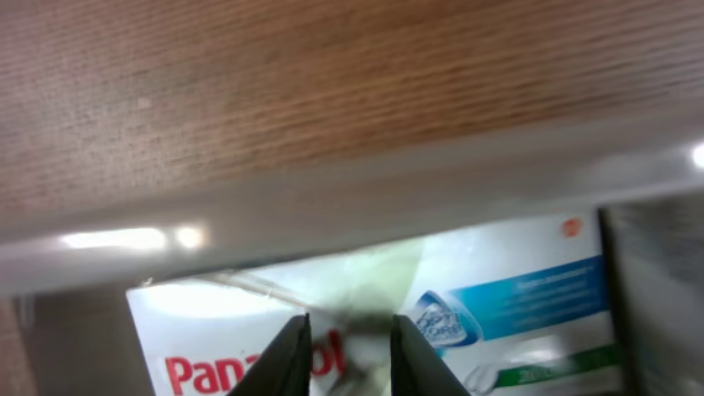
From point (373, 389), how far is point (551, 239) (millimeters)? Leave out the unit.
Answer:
58
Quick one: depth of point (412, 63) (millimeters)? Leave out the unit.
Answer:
125
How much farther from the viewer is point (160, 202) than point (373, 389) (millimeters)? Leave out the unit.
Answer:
33
